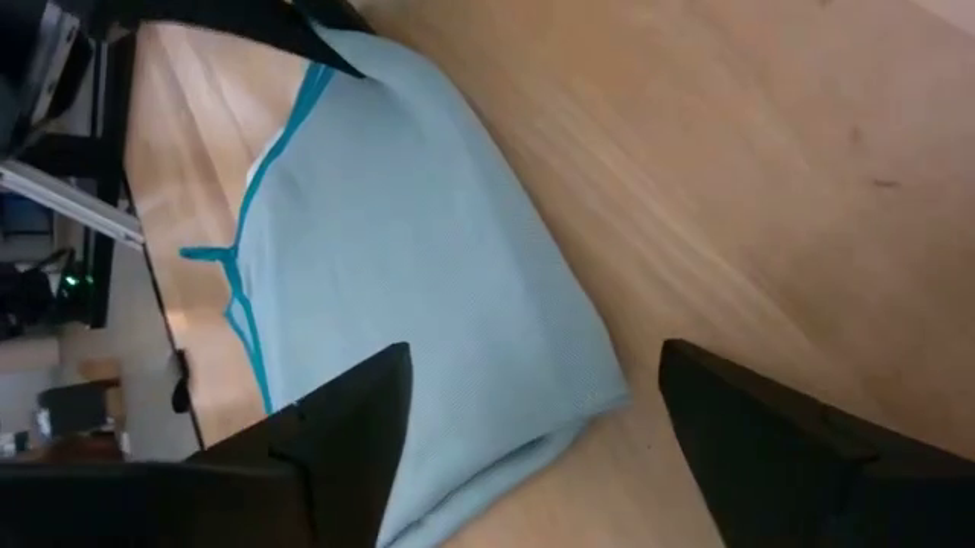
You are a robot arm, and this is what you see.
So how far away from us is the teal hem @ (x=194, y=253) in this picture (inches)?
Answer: 13.7
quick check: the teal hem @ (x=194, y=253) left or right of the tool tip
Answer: left
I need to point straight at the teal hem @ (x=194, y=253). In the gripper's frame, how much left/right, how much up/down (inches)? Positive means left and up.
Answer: (8.6, -2.0)
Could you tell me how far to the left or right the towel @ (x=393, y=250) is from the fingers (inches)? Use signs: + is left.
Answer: 1.8
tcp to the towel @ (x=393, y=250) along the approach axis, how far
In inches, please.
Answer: 2.9
